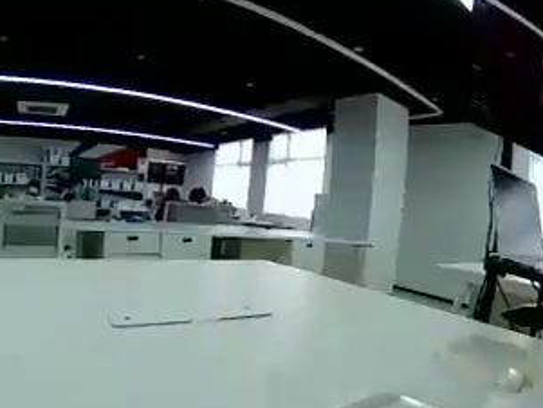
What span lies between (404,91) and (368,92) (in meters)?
0.489

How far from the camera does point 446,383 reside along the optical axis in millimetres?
410

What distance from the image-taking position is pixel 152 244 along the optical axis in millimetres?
2504

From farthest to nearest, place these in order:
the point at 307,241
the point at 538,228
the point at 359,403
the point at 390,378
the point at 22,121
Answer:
the point at 22,121 > the point at 307,241 > the point at 538,228 > the point at 390,378 > the point at 359,403

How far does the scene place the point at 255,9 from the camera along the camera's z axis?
289.7 cm

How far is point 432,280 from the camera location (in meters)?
4.897

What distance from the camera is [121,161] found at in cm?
592.0

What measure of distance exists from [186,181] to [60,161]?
87.00 inches

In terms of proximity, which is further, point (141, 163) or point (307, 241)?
point (141, 163)

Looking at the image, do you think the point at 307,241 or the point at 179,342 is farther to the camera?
the point at 307,241

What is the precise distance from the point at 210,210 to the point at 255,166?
1.879 meters

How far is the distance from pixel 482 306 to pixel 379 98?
156.08 inches

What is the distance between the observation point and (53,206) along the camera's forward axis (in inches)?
81.82

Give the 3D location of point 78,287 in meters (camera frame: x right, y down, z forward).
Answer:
(-0.391, 0.161, 0.687)

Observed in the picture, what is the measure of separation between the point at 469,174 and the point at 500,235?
4.439 metres

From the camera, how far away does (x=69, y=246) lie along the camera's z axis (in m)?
2.580

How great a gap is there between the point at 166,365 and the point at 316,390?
175mm

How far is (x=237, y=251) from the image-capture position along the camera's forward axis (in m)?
3.752

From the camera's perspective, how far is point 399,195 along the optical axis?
4716mm

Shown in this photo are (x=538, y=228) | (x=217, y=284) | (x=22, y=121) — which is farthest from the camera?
(x=22, y=121)

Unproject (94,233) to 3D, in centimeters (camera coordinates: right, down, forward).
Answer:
(-123.8, 18.2, 246.7)

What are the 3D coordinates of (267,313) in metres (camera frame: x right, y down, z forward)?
(-0.005, 0.198, 0.675)

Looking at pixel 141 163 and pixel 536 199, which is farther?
pixel 141 163
